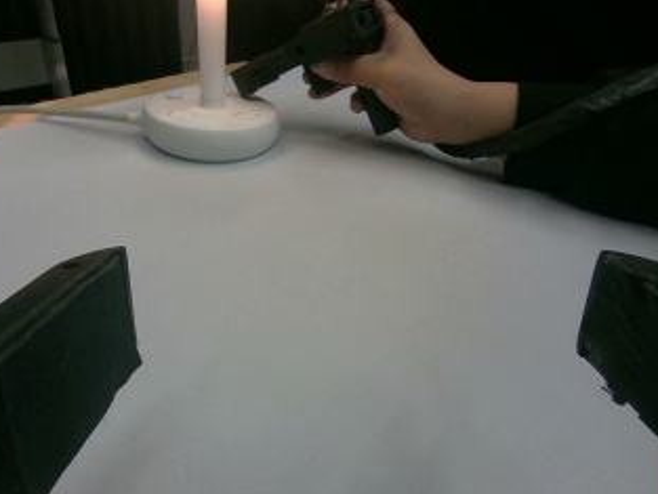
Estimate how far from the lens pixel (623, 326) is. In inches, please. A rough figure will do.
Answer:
3
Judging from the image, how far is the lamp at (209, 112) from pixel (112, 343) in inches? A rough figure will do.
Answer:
13
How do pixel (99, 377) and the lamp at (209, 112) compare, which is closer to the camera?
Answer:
pixel (99, 377)
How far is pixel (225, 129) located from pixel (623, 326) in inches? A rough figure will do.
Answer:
13
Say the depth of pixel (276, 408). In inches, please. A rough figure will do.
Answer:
7
